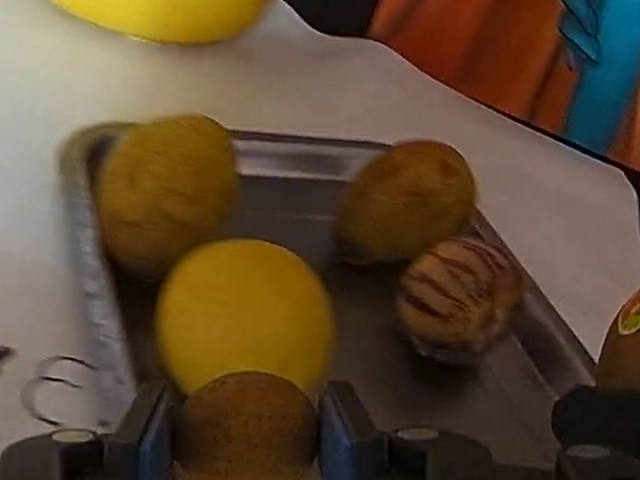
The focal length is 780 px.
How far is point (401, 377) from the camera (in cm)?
29.6
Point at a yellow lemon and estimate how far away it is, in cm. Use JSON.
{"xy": [239, 303], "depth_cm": 23.5}
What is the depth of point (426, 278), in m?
0.295
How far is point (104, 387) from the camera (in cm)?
24.7
